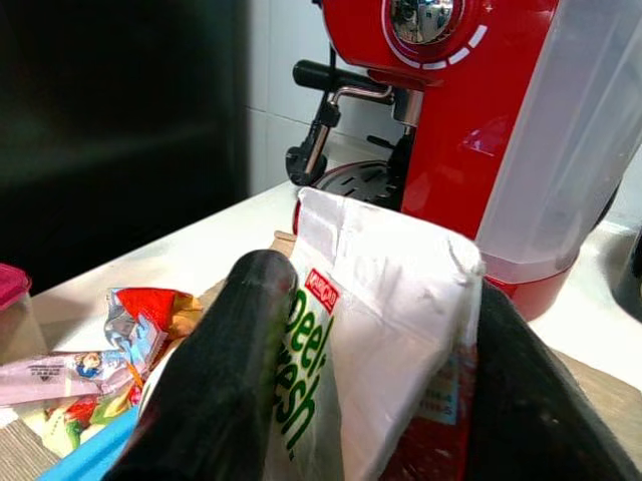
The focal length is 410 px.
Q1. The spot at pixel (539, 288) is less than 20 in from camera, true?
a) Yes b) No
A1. a

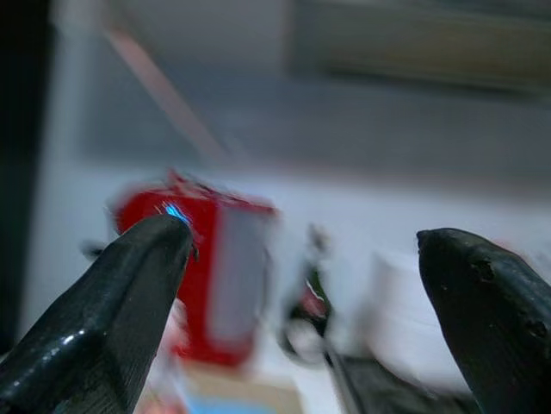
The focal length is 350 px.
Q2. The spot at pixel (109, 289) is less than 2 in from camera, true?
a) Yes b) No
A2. b

